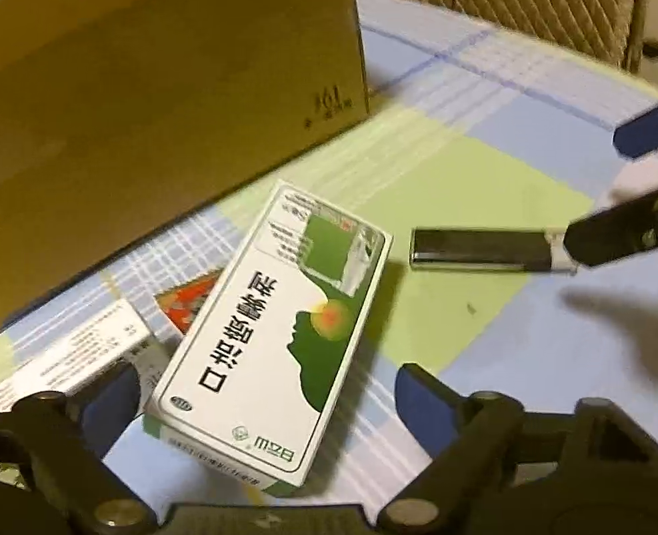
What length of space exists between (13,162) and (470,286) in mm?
220

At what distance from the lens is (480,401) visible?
0.105 m

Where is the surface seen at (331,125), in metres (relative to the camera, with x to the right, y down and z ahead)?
(0.003, -0.089, 0.304)

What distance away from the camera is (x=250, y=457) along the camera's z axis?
0.145 m

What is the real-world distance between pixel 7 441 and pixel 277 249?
12.8cm

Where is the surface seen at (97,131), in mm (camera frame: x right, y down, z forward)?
(-109, -65, 212)

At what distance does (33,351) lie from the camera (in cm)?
22.9

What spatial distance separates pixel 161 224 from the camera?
0.272m

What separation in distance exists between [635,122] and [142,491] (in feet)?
0.886

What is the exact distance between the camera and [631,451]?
0.256 feet

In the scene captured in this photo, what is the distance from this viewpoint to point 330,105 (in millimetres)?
293

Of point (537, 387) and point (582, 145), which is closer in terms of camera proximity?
point (537, 387)

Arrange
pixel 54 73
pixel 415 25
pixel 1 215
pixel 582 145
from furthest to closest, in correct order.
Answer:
1. pixel 415 25
2. pixel 582 145
3. pixel 1 215
4. pixel 54 73

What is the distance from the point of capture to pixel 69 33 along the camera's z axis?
17.5 cm

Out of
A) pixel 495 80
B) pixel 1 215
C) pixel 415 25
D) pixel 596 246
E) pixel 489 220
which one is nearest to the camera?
pixel 596 246

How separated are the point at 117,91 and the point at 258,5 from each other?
0.270 feet

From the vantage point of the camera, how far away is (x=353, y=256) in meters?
0.201

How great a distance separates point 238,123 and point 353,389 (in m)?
0.154

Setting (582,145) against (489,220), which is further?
(582,145)

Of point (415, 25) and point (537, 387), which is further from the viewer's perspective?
point (415, 25)

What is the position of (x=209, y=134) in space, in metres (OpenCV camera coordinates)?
(-0.063, -0.071, 0.253)

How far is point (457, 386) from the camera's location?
19.2 cm
